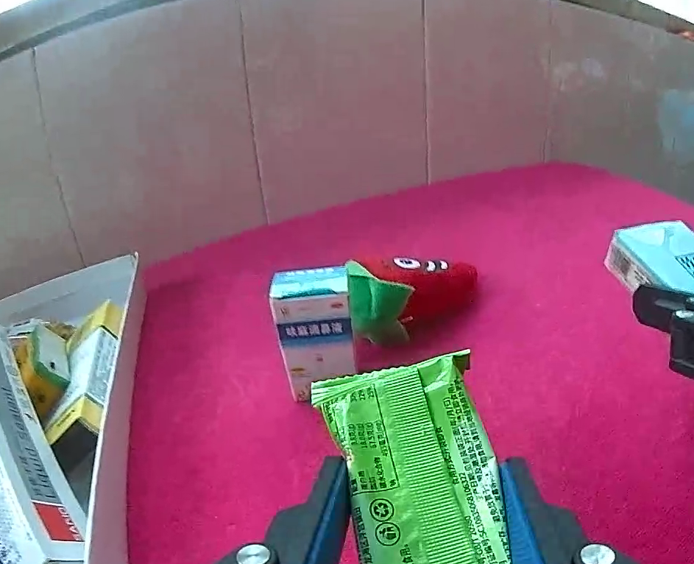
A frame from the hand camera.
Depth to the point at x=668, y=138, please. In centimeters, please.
68.7 centimeters
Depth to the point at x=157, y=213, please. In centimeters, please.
42.2 centimeters
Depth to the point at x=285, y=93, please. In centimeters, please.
42.6 centimeters
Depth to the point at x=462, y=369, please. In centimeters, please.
12.7 centimeters
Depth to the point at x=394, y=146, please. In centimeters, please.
49.6 centimeters
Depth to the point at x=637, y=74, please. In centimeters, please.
59.2 centimeters
